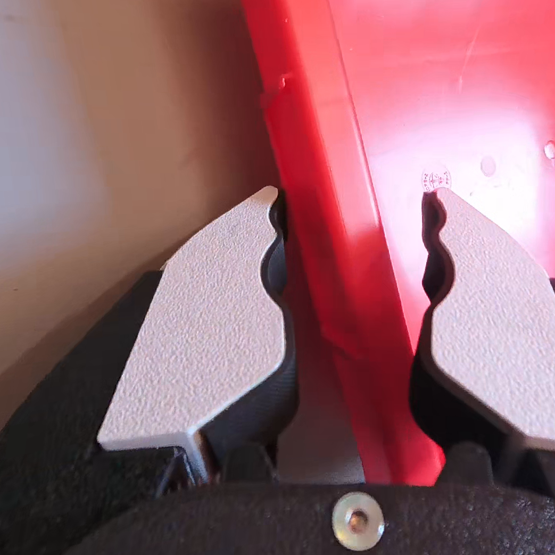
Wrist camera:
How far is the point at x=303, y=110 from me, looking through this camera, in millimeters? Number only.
104
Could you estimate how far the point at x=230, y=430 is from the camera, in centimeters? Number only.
7.2
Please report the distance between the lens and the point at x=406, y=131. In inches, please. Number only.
6.4
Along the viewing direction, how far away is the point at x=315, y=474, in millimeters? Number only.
174
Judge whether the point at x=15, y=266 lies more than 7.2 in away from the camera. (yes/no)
No
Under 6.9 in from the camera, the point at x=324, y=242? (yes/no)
Yes
